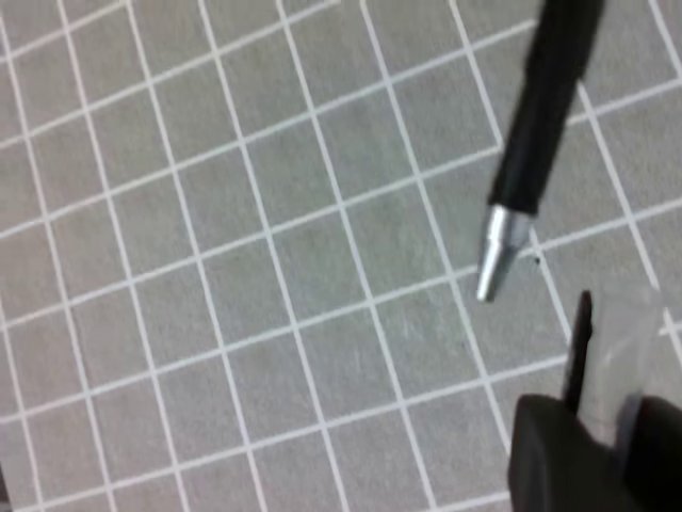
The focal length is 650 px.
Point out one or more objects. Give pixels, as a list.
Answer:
- cap (628, 353)

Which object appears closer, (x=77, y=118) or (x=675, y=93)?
(x=675, y=93)

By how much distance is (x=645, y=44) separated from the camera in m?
0.269

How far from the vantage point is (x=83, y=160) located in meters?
0.346

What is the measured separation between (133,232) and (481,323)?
18.0 cm

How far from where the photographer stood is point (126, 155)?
1.110 feet

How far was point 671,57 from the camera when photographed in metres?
0.266

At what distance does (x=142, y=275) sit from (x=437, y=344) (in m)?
0.153

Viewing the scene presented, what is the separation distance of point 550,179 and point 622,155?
0.097 feet

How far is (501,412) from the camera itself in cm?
27.9

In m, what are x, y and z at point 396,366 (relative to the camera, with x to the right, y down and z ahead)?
(0.030, 0.041, 0.293)

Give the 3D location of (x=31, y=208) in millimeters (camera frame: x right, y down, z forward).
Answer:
(-161, -36, 354)

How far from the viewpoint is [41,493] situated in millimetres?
343

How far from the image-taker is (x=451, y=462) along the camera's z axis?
0.933 feet

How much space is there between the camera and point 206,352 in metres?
0.320

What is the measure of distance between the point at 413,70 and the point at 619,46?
3.38 inches

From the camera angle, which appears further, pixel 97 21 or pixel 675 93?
pixel 97 21
